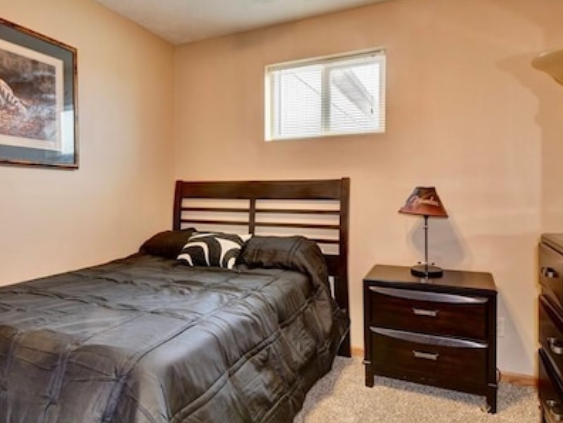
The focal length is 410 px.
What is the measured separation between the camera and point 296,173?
327 centimetres

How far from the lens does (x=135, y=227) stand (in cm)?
330

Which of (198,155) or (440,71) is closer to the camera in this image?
(440,71)

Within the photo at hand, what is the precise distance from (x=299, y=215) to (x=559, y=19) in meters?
2.07

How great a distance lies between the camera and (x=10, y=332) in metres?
1.48

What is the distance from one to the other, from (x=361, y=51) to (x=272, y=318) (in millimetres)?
2080

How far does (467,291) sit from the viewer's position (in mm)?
2324

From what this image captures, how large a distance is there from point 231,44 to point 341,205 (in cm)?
171

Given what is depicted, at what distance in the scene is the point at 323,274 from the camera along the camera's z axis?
112 inches

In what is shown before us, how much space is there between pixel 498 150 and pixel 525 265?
2.44 feet

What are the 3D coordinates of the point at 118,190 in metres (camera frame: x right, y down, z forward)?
(-1.30, -0.17, 3.11)

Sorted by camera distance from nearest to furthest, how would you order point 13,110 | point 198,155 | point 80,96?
point 13,110 → point 80,96 → point 198,155

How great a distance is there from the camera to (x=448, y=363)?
2.37 m

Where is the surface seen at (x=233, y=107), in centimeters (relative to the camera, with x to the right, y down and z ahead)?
(-42, -90, 346)

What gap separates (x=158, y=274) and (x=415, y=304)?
1541 millimetres

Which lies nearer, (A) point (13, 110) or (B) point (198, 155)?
(A) point (13, 110)

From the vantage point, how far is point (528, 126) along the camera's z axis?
264 cm

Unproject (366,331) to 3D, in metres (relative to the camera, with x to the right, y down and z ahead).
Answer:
(0.50, 0.72, 2.55)

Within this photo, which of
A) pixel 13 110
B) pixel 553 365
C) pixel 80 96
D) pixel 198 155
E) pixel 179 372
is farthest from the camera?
pixel 198 155

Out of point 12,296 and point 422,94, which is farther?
point 422,94

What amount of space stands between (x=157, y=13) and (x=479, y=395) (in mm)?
3323

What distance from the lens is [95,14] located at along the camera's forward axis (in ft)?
9.22

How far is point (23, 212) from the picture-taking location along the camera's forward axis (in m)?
2.35
